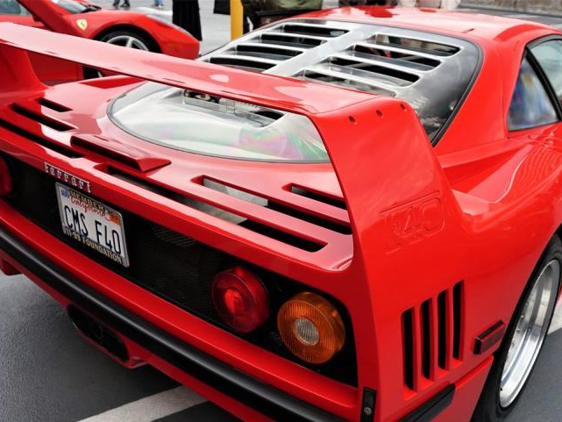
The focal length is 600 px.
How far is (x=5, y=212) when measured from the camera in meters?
2.12

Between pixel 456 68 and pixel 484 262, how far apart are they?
3.00 feet

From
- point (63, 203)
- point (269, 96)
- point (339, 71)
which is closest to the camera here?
point (269, 96)

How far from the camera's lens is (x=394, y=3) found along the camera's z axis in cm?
672

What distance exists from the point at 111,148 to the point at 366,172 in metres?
0.84

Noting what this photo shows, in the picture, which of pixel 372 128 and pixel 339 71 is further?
pixel 339 71

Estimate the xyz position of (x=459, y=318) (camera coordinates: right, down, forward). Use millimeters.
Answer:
(440, 265, 1443)

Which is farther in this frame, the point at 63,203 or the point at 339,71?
the point at 339,71

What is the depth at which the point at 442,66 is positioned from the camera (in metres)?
2.16

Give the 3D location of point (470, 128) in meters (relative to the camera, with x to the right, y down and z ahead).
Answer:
(0.63, -0.27, 1.95)

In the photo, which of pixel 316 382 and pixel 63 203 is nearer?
pixel 316 382

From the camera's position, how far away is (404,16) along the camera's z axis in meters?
2.61

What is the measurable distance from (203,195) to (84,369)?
3.65 feet

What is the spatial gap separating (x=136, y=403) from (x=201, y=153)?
0.94 meters

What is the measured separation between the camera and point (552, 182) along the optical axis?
1.86 m

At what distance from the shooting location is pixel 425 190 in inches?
50.5

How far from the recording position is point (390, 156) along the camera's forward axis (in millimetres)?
1221

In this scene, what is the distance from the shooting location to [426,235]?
50.5 inches

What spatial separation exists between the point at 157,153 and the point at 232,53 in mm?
1118

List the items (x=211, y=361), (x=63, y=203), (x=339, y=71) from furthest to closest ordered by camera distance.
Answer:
(x=339, y=71), (x=63, y=203), (x=211, y=361)

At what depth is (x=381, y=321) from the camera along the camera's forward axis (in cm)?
120

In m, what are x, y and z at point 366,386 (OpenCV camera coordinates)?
(0.18, 0.37, 1.25)

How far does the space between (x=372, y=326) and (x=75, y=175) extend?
0.96m
